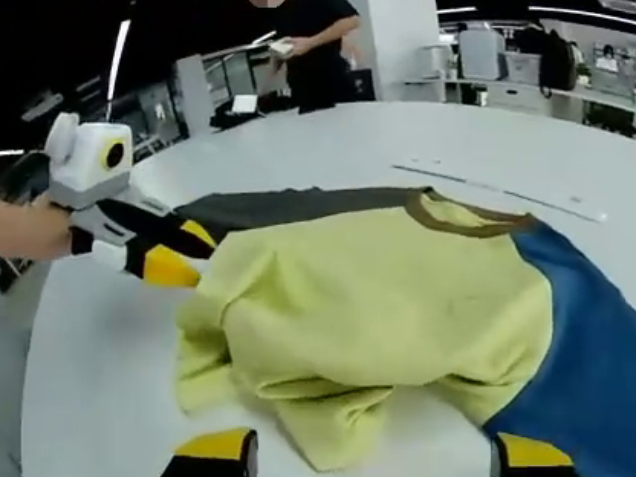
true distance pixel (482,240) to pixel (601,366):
14.4 cm
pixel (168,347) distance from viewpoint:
22.5 cm
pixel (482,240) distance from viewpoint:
24.2 cm
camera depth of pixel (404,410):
14.0 cm
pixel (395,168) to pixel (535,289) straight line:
30.0 cm
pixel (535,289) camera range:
16.2 cm
